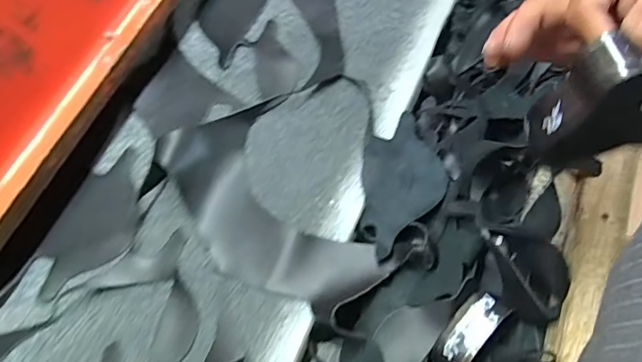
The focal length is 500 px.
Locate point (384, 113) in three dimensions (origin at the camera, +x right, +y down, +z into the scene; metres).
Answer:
(0.068, -0.072, 0.526)

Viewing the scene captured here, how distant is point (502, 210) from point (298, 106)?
237mm

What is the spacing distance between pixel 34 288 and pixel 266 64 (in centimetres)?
31.9

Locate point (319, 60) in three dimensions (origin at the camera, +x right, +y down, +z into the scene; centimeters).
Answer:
(0.0, -13.2, 54.5)

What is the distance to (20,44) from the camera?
0.420 meters

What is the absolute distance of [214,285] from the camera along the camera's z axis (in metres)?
0.460

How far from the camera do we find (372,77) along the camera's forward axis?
1.791ft

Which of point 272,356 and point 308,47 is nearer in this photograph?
point 272,356

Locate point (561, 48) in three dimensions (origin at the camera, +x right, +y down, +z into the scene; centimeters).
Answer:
(17.0, -9.4, 34.4)

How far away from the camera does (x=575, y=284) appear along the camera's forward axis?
0.426 m

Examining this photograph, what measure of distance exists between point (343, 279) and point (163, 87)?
0.293 meters

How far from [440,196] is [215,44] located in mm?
316

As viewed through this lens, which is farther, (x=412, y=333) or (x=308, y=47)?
(x=308, y=47)

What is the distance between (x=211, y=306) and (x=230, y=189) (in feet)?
0.367

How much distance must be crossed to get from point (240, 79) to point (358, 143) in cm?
15.5

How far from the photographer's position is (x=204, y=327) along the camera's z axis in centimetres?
44.6

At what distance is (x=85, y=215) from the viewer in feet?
1.658

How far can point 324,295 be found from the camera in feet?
1.478

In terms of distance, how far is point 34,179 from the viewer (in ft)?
1.501

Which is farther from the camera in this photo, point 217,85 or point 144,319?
point 217,85

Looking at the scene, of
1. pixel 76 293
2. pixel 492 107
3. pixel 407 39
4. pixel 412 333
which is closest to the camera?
pixel 412 333

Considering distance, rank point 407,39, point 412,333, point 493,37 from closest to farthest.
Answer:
point 493,37
point 412,333
point 407,39

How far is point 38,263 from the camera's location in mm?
488
